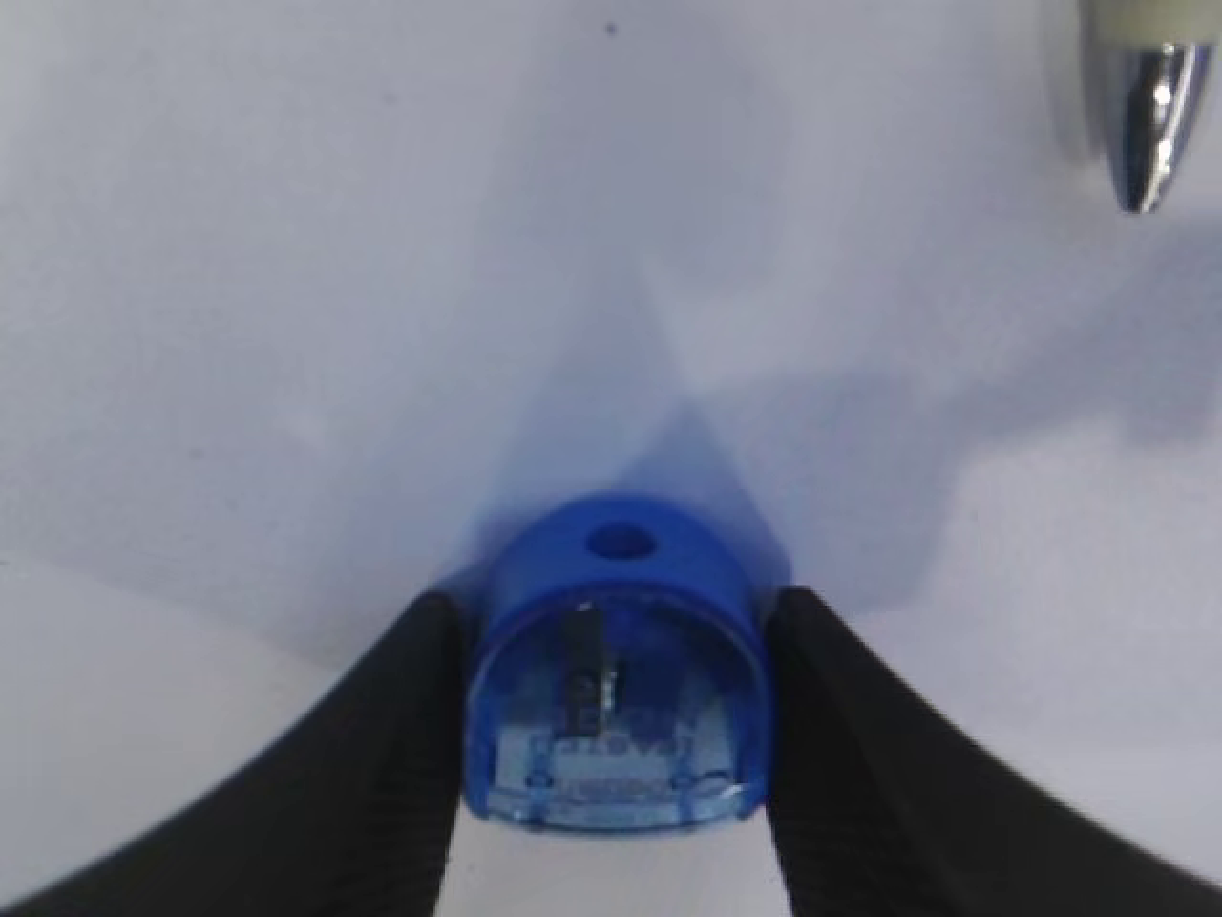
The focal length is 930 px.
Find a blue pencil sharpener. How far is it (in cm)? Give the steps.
Location: (621, 686)
Opposite edges: (618, 497), (618, 833)
Apparent size = 833 - 497 = 336 px
Real size ≈ 3.8 cm
Depth = focal length * real size / apparent size = 930 * 3.8 / 336 = 10.5 cm
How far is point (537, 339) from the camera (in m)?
0.10
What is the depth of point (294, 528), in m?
0.11
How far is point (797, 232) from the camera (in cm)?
9.9
